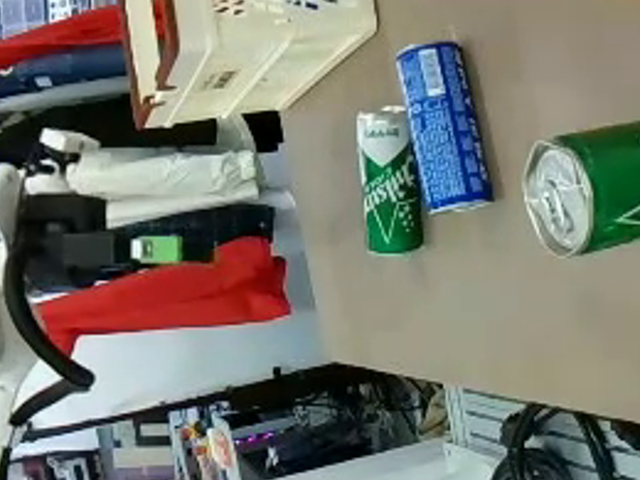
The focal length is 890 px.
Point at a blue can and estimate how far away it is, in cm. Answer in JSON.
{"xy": [446, 136], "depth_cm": 67.5}
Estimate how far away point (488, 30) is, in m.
0.655
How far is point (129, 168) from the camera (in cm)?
201.4
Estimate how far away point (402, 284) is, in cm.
92.0
